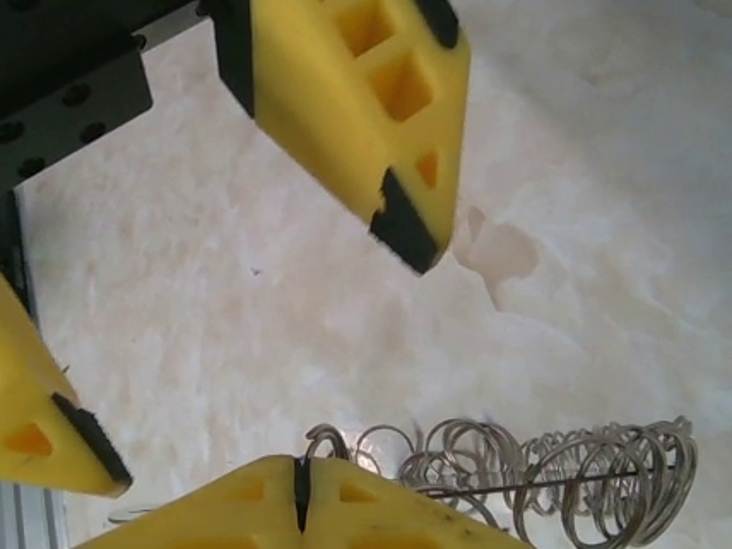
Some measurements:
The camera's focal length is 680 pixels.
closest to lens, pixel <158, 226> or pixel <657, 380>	pixel <657, 380>
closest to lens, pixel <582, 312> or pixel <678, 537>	pixel <678, 537>
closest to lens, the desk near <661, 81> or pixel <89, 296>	the desk near <661, 81>
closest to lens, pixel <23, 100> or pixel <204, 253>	pixel <23, 100>
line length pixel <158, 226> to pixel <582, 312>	26 centimetres
